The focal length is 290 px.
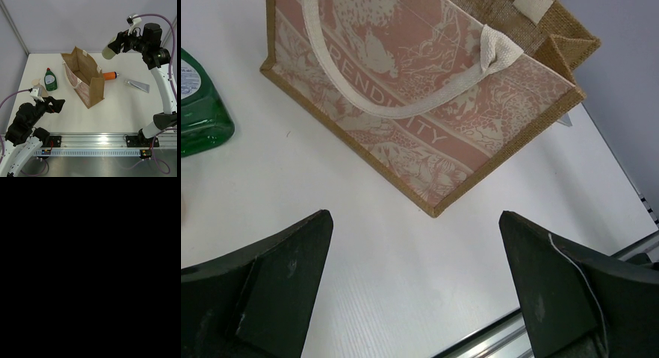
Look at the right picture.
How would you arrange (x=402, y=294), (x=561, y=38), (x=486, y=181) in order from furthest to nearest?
(x=486, y=181) > (x=402, y=294) > (x=561, y=38)

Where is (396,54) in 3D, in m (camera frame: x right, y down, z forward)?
(-0.023, -0.121, 0.275)

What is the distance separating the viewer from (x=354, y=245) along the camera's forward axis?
0.368m

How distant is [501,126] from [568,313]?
0.773 feet

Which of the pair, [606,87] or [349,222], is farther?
[606,87]

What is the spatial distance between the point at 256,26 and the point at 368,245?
0.382m

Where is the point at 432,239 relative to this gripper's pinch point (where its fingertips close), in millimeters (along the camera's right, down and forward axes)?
(18, 64, 267)

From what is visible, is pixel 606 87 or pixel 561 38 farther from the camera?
pixel 606 87

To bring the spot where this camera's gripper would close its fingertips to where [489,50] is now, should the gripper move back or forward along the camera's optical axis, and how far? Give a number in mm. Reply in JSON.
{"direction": "forward", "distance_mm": 78}

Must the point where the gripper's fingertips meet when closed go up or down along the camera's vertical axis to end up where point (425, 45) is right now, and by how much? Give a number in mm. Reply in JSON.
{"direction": "up", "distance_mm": 139}

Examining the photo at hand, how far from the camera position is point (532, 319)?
0.365 ft

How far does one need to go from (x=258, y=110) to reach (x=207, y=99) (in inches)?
2.85

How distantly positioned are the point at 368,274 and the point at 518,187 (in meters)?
0.317

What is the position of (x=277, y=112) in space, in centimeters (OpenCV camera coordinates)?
(-20.0, -9.6, 40.3)

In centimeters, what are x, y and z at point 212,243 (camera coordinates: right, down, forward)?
(-22.3, 6.6, 30.8)

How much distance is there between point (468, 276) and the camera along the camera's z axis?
41.5cm

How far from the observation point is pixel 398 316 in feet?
1.161

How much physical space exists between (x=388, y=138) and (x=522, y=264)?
0.952 ft

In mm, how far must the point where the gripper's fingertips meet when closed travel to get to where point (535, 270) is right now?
62

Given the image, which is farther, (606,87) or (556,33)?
(606,87)

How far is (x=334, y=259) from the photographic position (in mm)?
352

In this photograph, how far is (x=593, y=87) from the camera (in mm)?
823

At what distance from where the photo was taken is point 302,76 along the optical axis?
39.4cm

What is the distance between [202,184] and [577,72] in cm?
94.4

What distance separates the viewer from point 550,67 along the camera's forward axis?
10.14 inches

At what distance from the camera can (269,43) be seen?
38.5 centimetres

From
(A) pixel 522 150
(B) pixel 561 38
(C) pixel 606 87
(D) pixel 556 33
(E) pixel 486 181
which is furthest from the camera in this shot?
(C) pixel 606 87
